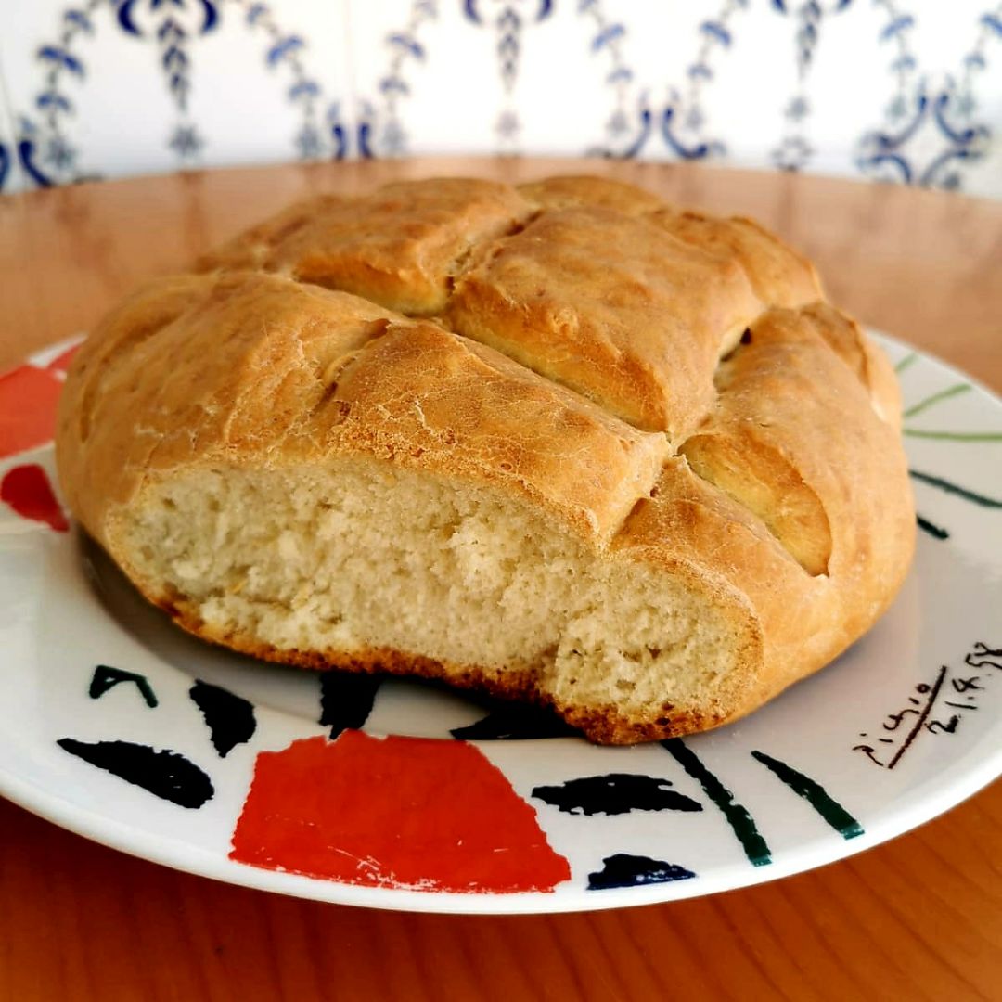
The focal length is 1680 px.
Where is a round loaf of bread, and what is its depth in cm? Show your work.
Pixel: (501, 448)
Edges: (62, 405), (910, 496)
Apparent size = √((910 - 62)² + (496 - 405)²) = 853 px
Real size ≈ 20.0 cm
Depth = focal length × real size / apparent size = 1680 × 20.0 / 853 = 39.4 cm
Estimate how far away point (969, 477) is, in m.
0.465
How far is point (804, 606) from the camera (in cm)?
37.3
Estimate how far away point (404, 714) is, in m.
0.391
